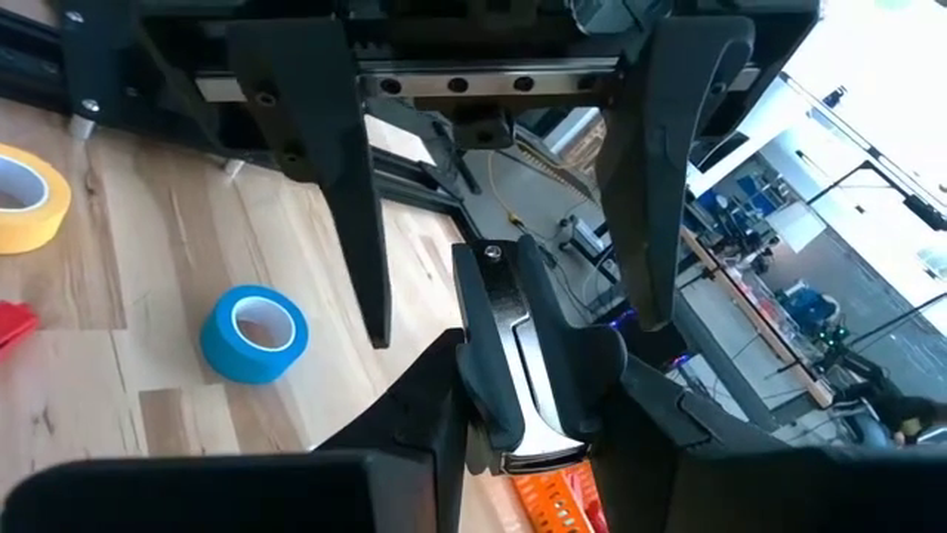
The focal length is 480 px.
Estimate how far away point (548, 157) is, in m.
4.325
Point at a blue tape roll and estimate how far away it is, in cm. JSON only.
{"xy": [255, 360], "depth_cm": 28.4}
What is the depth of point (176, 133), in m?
0.357
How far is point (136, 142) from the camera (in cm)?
35.5
